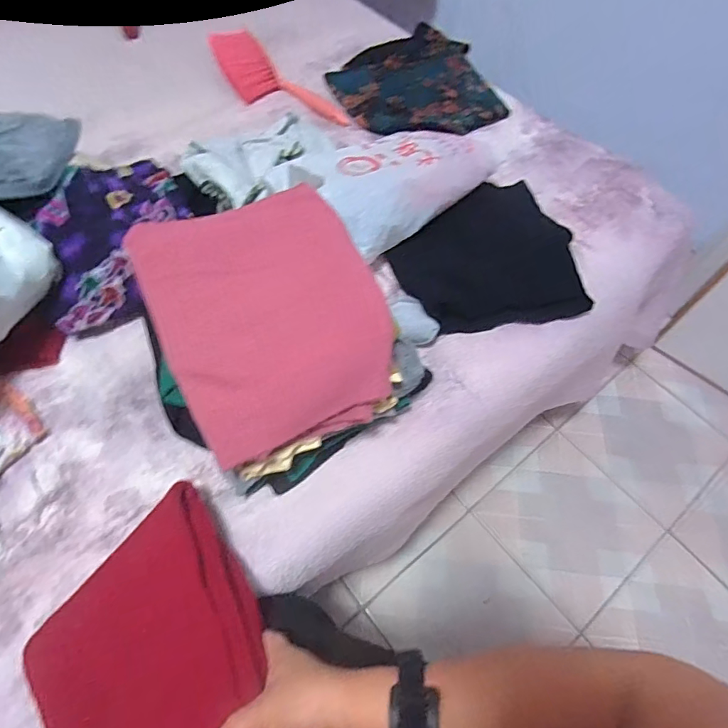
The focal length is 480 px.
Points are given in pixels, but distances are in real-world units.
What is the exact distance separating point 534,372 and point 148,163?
71.2 cm

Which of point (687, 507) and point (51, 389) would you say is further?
point (687, 507)

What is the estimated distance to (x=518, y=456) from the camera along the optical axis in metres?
1.05

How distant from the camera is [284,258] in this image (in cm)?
54.6

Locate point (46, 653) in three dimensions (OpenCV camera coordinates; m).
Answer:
(-0.292, 0.267, 0.438)

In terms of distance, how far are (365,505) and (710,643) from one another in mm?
800

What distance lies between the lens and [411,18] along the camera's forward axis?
133.0 centimetres

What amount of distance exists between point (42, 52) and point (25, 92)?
0.571 feet

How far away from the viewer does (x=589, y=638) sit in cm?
88.9

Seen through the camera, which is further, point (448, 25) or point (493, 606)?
point (448, 25)

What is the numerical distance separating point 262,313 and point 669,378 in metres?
1.09

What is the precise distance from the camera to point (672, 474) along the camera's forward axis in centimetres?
104.2

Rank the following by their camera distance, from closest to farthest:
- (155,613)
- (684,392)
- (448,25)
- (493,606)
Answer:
1. (155,613)
2. (493,606)
3. (684,392)
4. (448,25)

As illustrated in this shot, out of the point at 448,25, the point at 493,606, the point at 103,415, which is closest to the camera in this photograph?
the point at 103,415

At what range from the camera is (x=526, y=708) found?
32.0 cm

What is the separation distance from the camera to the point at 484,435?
2.285 ft

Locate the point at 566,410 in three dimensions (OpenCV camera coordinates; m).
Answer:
(0.475, 0.109, 1.114)

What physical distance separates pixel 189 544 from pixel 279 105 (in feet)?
2.81

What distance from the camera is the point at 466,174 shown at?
759mm

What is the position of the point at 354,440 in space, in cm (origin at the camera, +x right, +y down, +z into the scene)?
(-1.2, 9.8, 60.8)

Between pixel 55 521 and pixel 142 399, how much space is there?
0.554ft

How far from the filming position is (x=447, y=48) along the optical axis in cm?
99.7

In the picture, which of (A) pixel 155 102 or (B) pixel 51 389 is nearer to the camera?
(B) pixel 51 389
